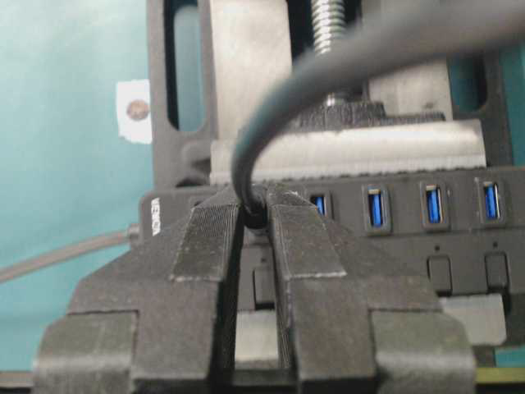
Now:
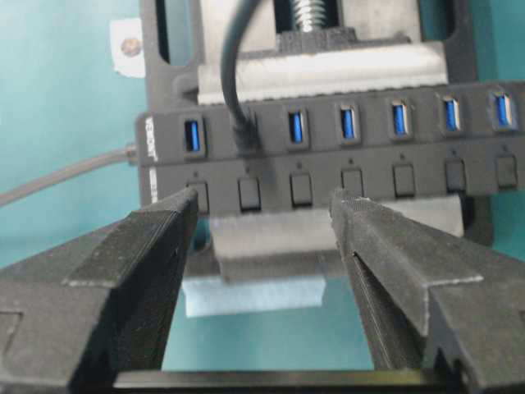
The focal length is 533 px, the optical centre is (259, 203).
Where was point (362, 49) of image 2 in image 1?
[391, 126]
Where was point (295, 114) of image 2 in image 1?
[318, 197]
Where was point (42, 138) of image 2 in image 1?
[37, 206]
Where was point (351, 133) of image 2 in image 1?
[380, 220]
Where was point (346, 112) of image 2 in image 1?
[374, 196]
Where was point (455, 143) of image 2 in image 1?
[496, 234]
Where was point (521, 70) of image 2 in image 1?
out of view
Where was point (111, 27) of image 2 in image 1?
[118, 88]
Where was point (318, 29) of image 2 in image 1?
[343, 103]
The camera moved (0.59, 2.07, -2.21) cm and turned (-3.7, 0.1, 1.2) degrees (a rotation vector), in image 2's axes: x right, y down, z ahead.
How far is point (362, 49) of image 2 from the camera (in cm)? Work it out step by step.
Match in image 1: (391, 126)
Lens distortion: small
Without the rotation = (391, 126) rotated by (3.7, -0.1, -1.2) degrees = (390, 88)
Parallax in y = 88 − 49 = 39 px
Pixels from centre = 88 − 203 = -115 px
Depth = (focal length × move down − pixels from centre × move ahead) ÷ parallax = (533 × 2.07 − (-115) × (-2.21)) ÷ 39 = (1103.31 − 254.15) ÷ 39 = 849.16 ÷ 39 = 21.8 cm
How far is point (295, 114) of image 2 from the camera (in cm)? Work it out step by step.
Match in image 1: (318, 197)
Lens distortion: small
Without the rotation = (318, 197) rotated by (3.7, -0.1, -1.2) degrees = (317, 161)
Parallax in y = 161 − 114 = 47 px
Pixels from centre = 161 − 203 = -42 px
Depth = (focal length × move down − pixels from centre × move ahead) ÷ parallax = (533 × 2.07 − (-42) × (-2.21)) ÷ 47 = (1103.31 − 92.82) ÷ 47 = 1010.49 ÷ 47 = 21.5 cm
